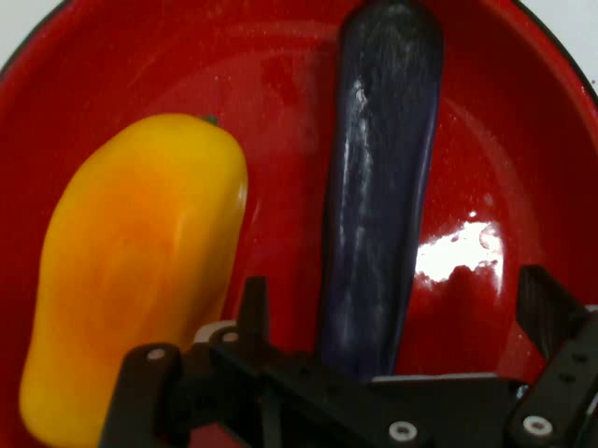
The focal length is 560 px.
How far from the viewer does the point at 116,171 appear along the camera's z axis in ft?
0.569

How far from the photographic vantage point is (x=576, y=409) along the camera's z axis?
98mm

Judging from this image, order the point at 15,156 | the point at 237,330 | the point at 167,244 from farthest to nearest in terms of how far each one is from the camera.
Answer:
the point at 15,156 → the point at 167,244 → the point at 237,330

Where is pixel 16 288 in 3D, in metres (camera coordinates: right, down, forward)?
(-0.100, 0.023, 0.201)

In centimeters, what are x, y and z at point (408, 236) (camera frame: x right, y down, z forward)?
(3.5, 0.4, 17.9)

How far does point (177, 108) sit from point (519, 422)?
16.7cm

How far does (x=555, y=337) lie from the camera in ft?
0.508

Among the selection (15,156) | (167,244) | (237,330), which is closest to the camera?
(237,330)

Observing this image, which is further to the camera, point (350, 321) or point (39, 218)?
point (39, 218)

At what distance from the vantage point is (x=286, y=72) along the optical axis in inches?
8.60

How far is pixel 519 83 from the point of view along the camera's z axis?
197 mm

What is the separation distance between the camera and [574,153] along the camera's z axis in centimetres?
19.1

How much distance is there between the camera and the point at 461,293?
0.210 m

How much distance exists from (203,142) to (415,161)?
6.7 cm

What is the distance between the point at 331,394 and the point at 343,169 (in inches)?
3.53

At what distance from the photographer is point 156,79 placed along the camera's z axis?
21.5 centimetres

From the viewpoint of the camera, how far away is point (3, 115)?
7.27 inches

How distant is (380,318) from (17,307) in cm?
12.6

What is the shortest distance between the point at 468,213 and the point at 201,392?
127 mm

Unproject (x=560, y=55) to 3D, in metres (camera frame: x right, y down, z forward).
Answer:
(0.084, -0.054, 0.184)

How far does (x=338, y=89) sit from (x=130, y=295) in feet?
0.302

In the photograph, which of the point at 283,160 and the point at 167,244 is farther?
the point at 283,160

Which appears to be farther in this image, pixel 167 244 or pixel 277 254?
pixel 277 254
